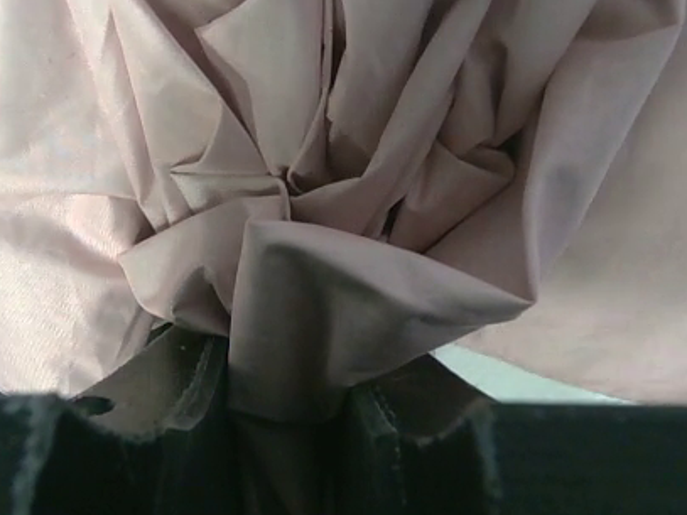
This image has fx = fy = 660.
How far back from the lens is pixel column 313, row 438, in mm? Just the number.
100

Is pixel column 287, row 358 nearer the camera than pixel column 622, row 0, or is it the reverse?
pixel column 287, row 358

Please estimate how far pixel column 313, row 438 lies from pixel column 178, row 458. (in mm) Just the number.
39

